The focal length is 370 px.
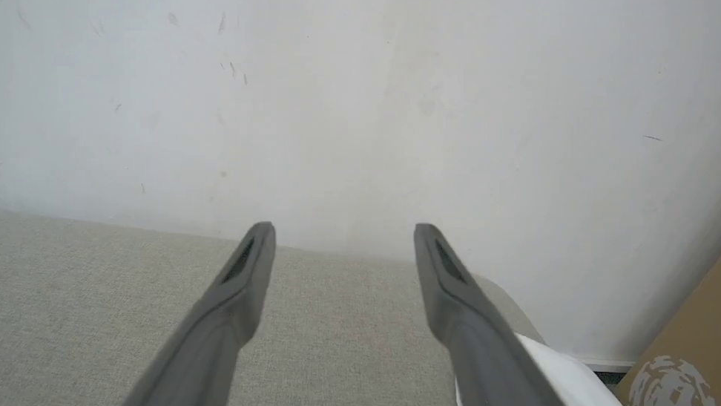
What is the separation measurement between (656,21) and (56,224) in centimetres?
86.1

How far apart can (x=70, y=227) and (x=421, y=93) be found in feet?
1.66

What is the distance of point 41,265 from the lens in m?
0.36

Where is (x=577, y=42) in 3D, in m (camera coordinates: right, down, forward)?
(0.306, -0.226, 0.512)

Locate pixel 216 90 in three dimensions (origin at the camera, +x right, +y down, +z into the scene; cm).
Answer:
(-20.6, -16.1, 50.7)

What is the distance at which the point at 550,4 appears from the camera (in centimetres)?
48.5

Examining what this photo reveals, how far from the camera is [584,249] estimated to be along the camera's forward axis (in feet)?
2.29

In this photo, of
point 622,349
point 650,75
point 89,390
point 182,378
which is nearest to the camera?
point 182,378

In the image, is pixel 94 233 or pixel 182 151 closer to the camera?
pixel 94 233

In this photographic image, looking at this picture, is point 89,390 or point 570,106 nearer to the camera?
point 89,390

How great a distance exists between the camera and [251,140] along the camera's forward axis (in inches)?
21.62

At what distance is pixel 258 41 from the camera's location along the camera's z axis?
1.575 feet

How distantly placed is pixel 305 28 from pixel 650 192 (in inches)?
25.17

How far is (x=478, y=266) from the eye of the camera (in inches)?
27.42

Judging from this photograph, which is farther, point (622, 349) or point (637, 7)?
point (622, 349)

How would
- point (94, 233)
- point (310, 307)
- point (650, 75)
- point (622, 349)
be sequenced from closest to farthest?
point (310, 307) < point (94, 233) < point (650, 75) < point (622, 349)

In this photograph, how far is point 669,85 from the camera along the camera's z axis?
551 mm

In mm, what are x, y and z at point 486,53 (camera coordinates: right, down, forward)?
(177, -210, 511)

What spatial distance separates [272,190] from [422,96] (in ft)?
0.91

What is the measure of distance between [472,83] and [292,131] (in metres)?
0.27

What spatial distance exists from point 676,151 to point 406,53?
1.595 ft

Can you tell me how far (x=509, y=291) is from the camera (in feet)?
2.41

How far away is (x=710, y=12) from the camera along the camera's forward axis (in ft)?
1.65
